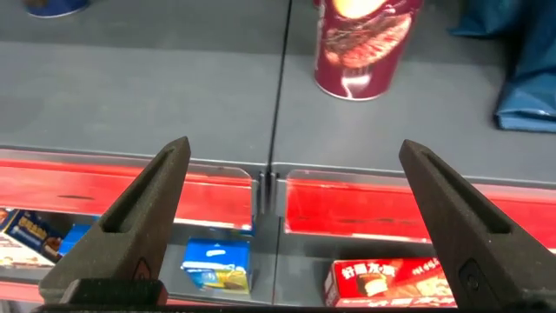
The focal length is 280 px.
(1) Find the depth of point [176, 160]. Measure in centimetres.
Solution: 10.9
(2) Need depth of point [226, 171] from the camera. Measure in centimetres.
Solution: 19.0
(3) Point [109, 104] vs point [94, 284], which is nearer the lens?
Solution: point [94, 284]
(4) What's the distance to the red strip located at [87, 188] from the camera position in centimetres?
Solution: 20.0
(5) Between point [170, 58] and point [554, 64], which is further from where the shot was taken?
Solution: point [170, 58]
